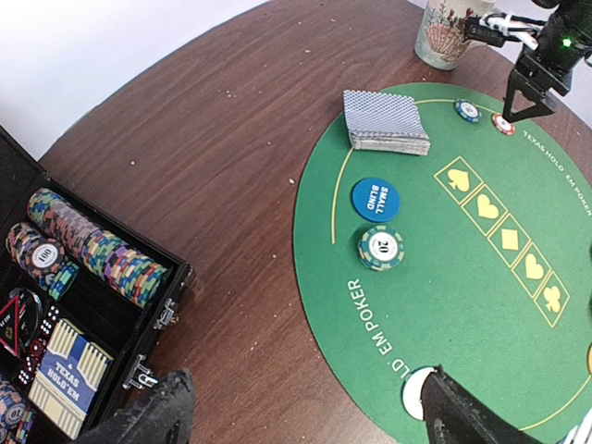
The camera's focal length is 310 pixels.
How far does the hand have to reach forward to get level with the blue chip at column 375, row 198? 22.3 cm from the fingertips.
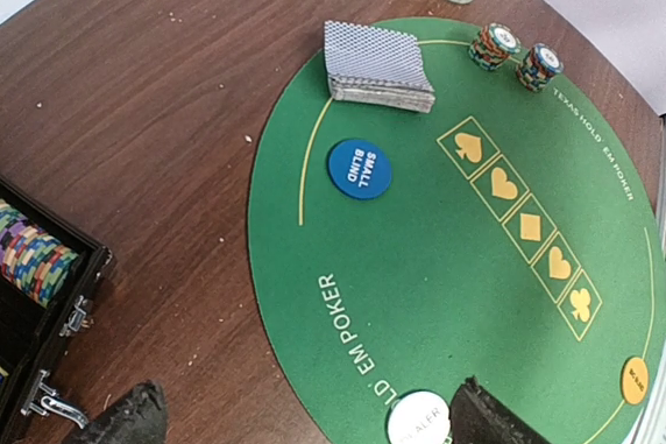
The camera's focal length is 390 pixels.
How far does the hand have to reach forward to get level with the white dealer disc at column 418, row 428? 8.4 cm from the fingertips.
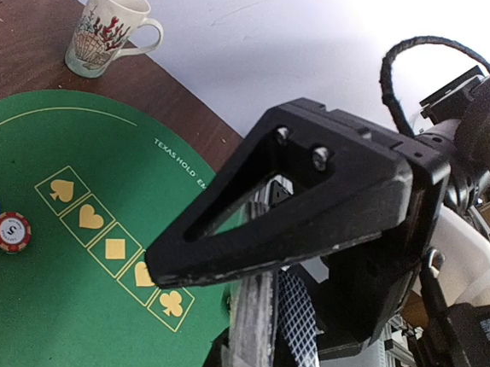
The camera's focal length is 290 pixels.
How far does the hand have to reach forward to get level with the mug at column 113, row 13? 30.6 cm from the fingertips.
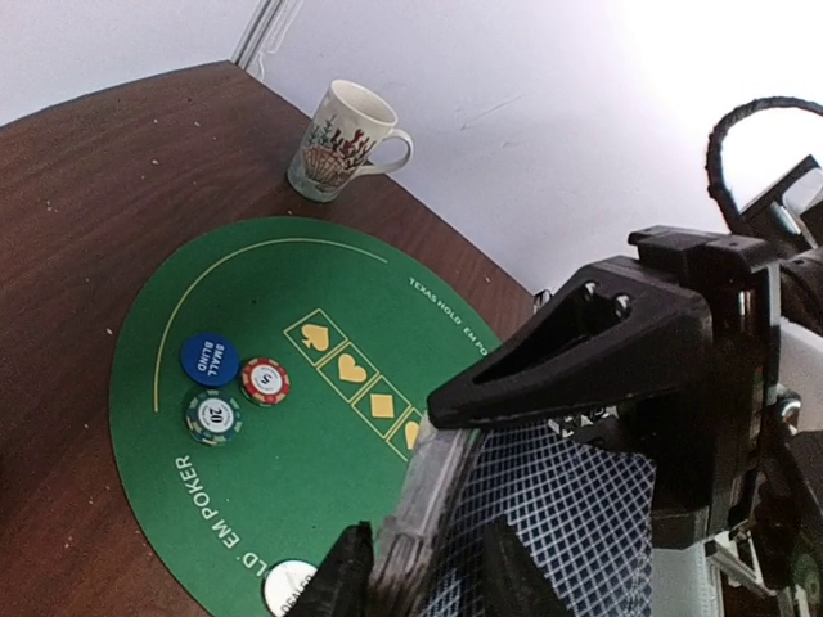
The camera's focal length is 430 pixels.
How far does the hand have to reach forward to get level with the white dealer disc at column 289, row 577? 9.2 cm from the fingertips.
